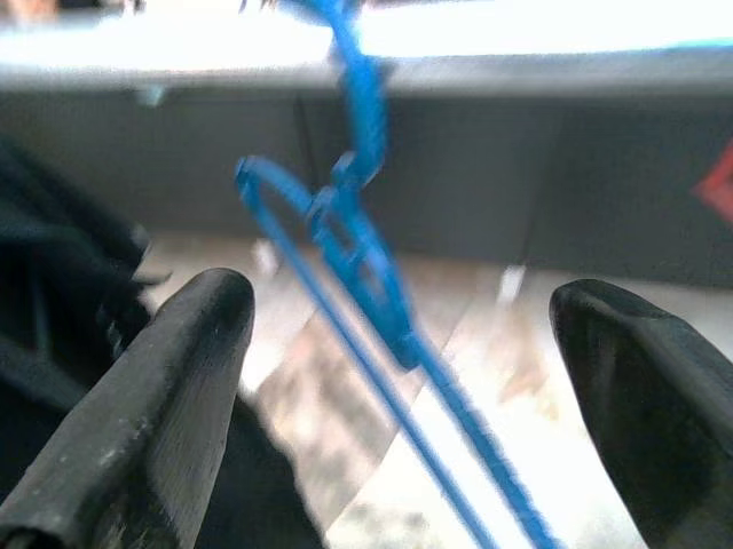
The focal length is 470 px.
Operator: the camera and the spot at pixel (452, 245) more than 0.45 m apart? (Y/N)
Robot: Y.
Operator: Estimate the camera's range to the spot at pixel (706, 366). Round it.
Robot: About 6 cm.
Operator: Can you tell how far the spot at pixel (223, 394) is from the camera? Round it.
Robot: About 8 cm.
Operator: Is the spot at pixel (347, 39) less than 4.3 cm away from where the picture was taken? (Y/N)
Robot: N.
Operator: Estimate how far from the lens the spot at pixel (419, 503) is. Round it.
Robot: About 84 cm.
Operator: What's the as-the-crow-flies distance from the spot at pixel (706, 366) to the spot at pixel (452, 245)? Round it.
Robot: About 83 cm.
